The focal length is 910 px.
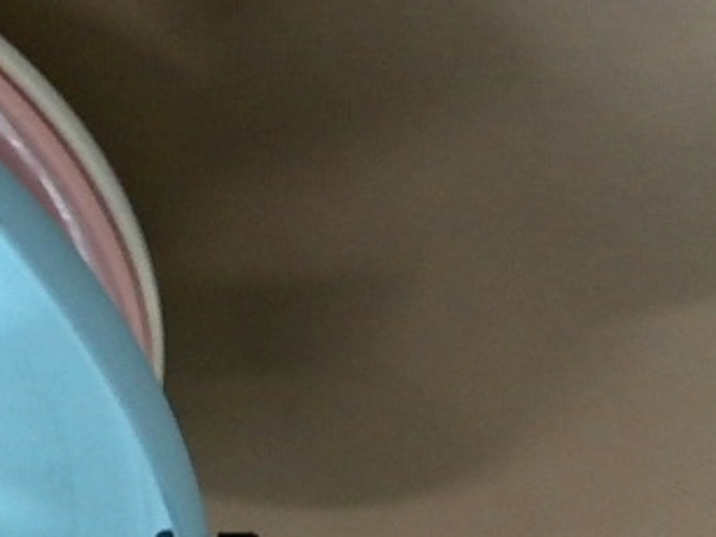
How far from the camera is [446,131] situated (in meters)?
0.213

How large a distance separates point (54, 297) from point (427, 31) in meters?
0.108

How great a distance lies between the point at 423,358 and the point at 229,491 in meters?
0.090

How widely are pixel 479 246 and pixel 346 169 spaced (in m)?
0.038

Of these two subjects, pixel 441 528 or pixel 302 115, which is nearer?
pixel 302 115

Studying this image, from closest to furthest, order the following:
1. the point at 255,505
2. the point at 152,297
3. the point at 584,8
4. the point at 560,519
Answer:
the point at 584,8 → the point at 152,297 → the point at 560,519 → the point at 255,505

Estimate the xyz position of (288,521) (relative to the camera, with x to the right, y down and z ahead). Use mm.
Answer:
(-24, 83, 299)

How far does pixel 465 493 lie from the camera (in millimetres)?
276

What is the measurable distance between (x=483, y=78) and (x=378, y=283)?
62 millimetres

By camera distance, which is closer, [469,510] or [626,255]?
[626,255]

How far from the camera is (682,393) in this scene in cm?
24.0

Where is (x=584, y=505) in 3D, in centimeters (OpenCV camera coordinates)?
(6.4, 6.8, 26.8)

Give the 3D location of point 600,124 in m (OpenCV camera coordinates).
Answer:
(0.053, -0.032, 0.205)

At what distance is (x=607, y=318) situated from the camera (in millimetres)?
232

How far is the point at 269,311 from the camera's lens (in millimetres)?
251

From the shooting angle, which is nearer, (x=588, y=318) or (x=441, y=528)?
(x=588, y=318)

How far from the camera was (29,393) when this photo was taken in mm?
174

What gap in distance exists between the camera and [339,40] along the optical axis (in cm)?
20.5

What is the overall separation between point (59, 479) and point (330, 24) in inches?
4.53

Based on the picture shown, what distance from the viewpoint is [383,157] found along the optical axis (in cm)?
21.9

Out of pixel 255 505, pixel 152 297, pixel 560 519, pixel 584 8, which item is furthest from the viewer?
pixel 255 505

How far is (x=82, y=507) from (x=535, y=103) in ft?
0.429

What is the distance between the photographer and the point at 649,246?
219 millimetres
